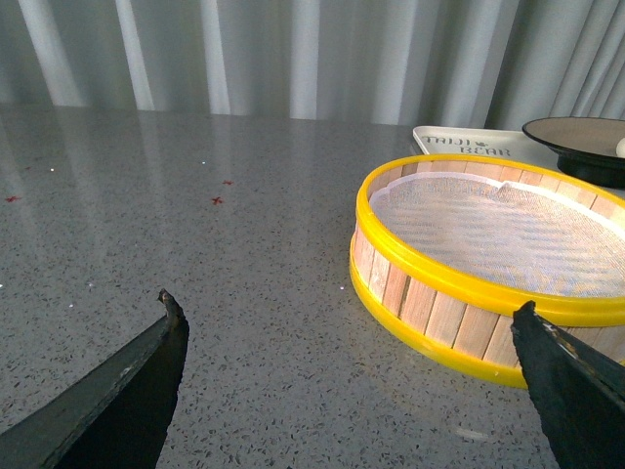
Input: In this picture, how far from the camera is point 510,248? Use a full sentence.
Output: Point 510,248 lies at roughly 314 millimetres from the camera.
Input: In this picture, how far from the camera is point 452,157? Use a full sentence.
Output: Point 452,157 lies at roughly 383 millimetres from the camera.
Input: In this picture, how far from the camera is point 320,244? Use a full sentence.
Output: Point 320,244 lies at roughly 359 millimetres from the camera.
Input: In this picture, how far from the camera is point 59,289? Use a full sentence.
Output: Point 59,289 lies at roughly 290 millimetres from the camera.
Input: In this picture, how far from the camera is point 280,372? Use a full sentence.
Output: Point 280,372 lies at roughly 236 millimetres from the camera.
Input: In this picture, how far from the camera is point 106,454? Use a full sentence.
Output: Point 106,454 lies at roughly 67 millimetres from the camera.
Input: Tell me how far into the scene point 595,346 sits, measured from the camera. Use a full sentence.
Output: From the lens, point 595,346 is about 217 millimetres away.
